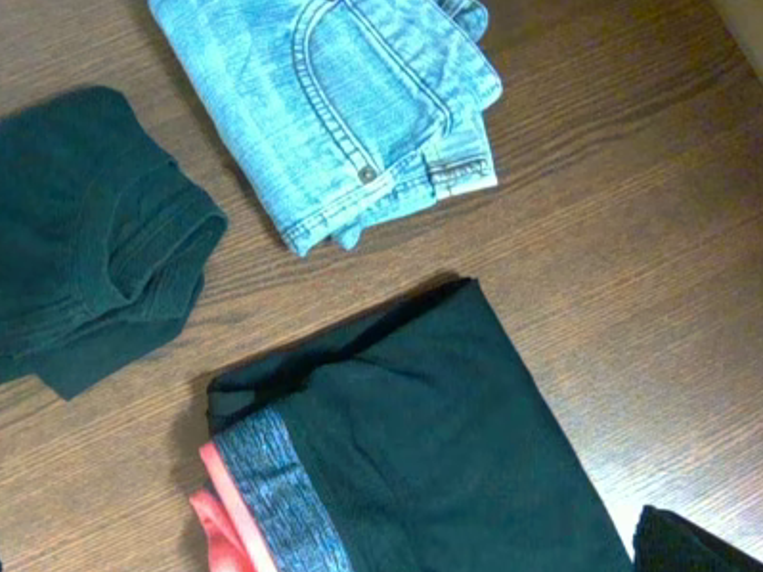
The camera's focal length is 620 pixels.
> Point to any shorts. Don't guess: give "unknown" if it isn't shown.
(429, 484)
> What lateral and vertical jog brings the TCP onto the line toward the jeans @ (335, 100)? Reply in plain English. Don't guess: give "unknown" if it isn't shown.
Move 23 mm right and 42 mm up.
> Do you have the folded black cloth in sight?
Yes
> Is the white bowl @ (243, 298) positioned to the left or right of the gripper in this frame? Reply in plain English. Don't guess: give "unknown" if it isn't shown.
unknown
